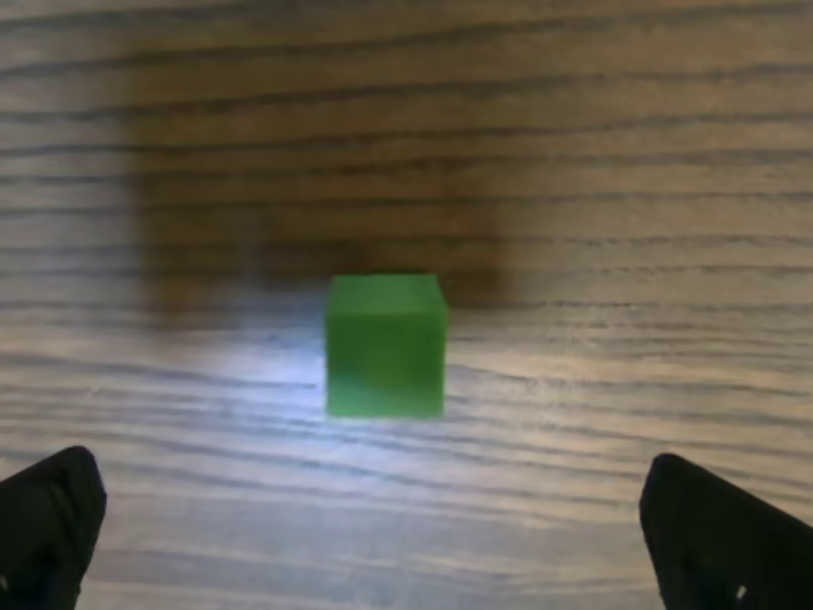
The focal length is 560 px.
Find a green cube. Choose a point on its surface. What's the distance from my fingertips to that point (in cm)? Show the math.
Where the fingertips would meet: pixel (370, 481), depth ~ 9.9 cm
Green cube: pixel (385, 346), depth ~ 11.9 cm
Forward = object depth - fingertip depth = 11.9 - 9.9 = 2.0 cm
Right of the fingertips ~ 0.3 cm
Down from the fingertips ~ -2.3 cm
Straight-line distance = sqrt(forward**2 + right**2 + down**2) = sqrt(2.0**2 + 0.3**2 + (-2.3)**2) = 3.1 cm
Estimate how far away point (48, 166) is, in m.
0.136
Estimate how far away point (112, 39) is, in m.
0.126
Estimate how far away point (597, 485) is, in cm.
16.1
